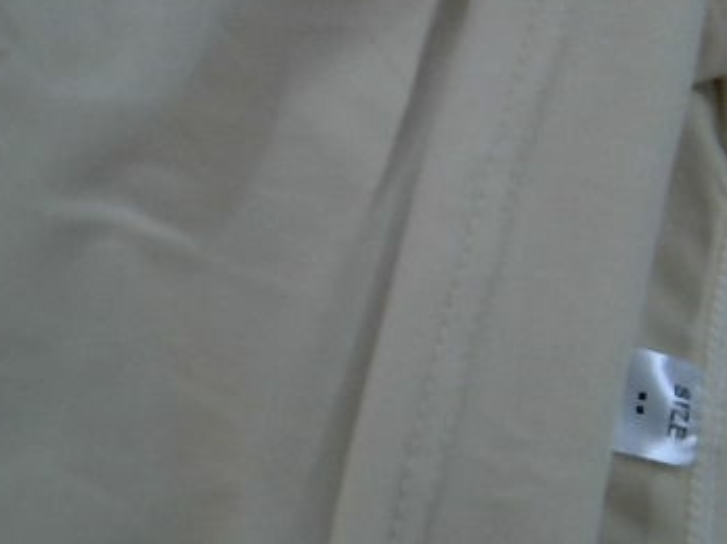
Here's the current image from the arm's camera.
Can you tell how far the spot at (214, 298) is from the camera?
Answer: ~7.2 in
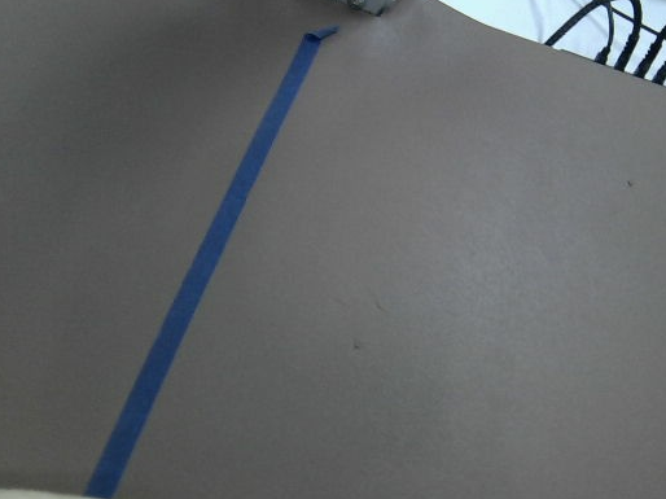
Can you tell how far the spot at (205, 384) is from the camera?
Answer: ~9.4 in
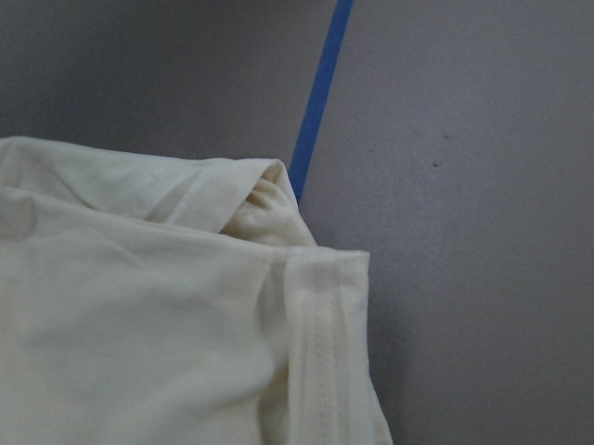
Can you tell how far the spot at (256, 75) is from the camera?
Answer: ~9.7 in
